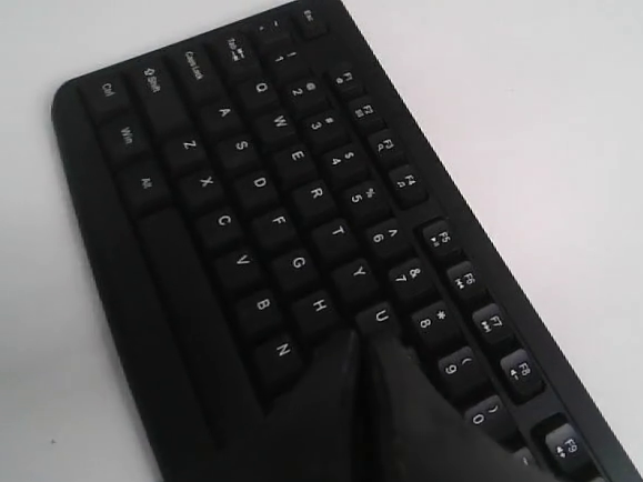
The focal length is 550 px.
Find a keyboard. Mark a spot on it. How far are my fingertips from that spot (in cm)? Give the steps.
Where the fingertips would meet: pixel (361, 396), depth: about 12.0 cm
Keyboard: pixel (268, 204), depth: about 22.1 cm
Ahead = object depth - fingertip depth = 22.1 - 12.0 = 10.1 cm
Right of the fingertips: about -3.7 cm
Down from the fingertips: about -4.9 cm
Distance = sqrt(ahead^2 + right^2 + down^2) = sqrt(10.1^2 + (-3.7)^2 + (-4.9)^2) = 11.8 cm
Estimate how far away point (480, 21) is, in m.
0.294
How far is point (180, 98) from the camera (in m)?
0.239
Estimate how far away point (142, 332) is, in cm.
20.2
